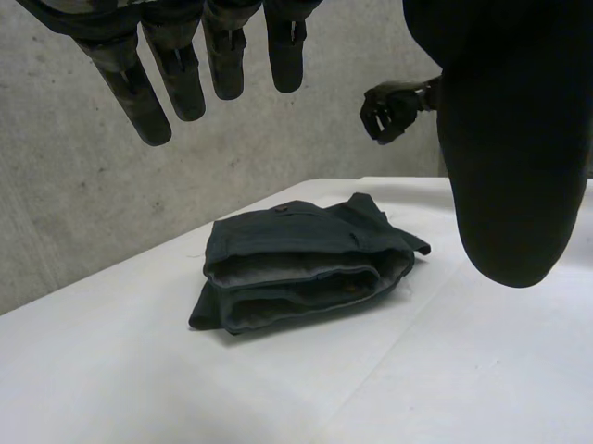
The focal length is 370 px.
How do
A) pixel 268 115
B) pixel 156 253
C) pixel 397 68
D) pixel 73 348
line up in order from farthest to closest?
pixel 397 68 → pixel 268 115 → pixel 156 253 → pixel 73 348

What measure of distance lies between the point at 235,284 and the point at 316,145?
76.1 cm

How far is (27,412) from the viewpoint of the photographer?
0.325 m

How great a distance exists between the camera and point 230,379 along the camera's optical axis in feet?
1.020

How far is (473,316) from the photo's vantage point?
32.6cm

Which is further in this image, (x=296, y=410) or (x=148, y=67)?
(x=148, y=67)

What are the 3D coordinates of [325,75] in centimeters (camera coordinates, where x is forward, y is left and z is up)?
(103.2, -8.0, 42.7)

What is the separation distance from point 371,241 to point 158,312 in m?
0.276

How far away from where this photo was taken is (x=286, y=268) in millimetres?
345

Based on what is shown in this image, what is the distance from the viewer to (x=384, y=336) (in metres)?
0.325

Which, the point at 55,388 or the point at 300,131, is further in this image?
the point at 300,131

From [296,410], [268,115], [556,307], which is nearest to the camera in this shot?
[296,410]

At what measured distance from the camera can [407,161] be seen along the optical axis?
1.429m

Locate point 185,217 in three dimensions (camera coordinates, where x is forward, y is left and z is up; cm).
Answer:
(76.1, 23.4, 1.5)

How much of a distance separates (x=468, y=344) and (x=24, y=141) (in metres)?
0.653

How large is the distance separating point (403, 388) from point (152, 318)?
30.7cm

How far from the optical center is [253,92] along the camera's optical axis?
855 millimetres

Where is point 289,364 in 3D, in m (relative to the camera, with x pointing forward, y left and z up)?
(0.314, 0.007, -0.121)

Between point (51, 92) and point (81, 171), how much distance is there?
0.128 metres

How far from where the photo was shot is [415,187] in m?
0.726

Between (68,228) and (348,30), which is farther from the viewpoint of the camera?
(348,30)

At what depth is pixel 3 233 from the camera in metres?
0.544

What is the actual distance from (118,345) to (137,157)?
395mm
